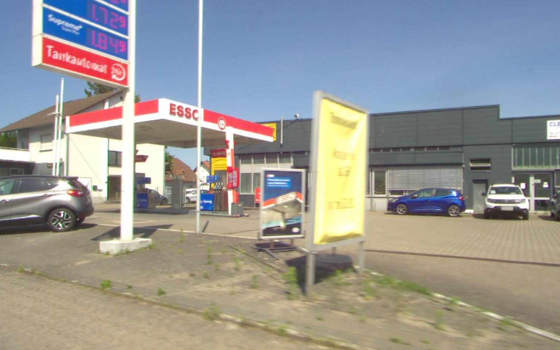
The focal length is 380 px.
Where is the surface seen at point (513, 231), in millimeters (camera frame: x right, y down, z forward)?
(7600, 1760, 11943)

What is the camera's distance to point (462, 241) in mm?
9493

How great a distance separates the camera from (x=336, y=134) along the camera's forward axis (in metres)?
4.48

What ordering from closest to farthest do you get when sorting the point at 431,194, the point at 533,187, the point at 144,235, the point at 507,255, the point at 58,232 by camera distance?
the point at 507,255, the point at 144,235, the point at 58,232, the point at 431,194, the point at 533,187

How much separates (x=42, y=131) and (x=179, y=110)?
948 inches

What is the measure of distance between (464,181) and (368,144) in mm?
19567

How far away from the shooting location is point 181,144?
1007 inches

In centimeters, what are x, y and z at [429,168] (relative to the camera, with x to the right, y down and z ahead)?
(855, -37, 2119)

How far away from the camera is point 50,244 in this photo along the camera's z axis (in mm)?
8372

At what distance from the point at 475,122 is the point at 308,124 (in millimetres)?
10566

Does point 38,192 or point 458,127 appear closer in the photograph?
point 38,192

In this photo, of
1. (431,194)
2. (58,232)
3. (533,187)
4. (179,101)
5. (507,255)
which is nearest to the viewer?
(507,255)

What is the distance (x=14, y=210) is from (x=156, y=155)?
29233mm

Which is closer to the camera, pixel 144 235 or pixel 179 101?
pixel 144 235

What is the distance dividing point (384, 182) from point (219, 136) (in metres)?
10.2

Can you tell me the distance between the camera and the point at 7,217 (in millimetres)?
10256

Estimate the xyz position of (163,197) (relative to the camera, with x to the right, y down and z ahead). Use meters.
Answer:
(-10.97, 2.10, 35.97)

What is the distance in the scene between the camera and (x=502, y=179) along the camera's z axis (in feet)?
69.8

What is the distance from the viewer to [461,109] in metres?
22.2

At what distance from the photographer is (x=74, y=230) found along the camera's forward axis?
10492mm

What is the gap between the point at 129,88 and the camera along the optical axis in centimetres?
766

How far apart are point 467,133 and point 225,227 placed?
16.6 metres
